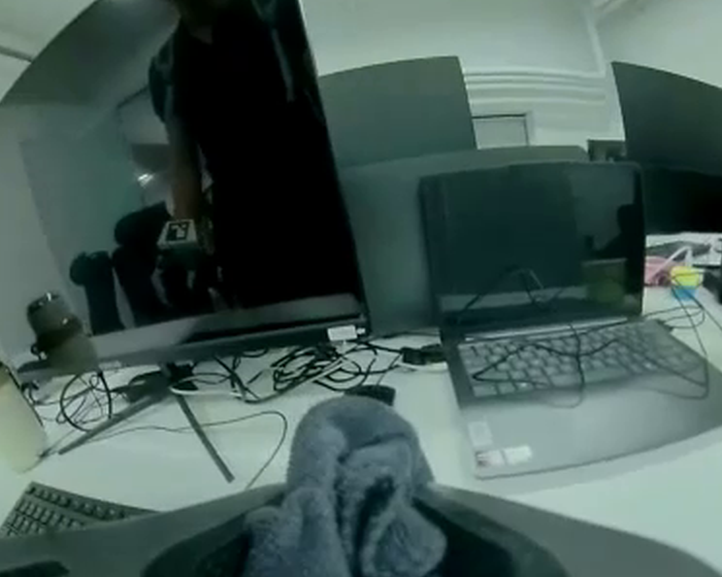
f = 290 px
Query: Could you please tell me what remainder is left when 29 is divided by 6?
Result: The remainder is 5.
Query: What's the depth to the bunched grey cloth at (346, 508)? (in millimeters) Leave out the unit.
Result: 75
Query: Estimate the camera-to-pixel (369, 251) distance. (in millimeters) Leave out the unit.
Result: 400
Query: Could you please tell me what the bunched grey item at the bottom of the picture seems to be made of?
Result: Soft, fluffy fabric
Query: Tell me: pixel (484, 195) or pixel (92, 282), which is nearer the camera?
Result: pixel (92, 282)
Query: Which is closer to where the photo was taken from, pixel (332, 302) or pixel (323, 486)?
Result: pixel (323, 486)
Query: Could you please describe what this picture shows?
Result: A white desk holds a large monitor, a laptop, part of a keyboard and many tangled cables, with a bunched grey cloth in the foreground.
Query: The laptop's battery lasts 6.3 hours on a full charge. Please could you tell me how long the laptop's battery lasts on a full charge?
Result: The laptop's battery lasts 6.3 hours on a full charge.
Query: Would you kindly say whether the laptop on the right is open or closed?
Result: The laptop is open.
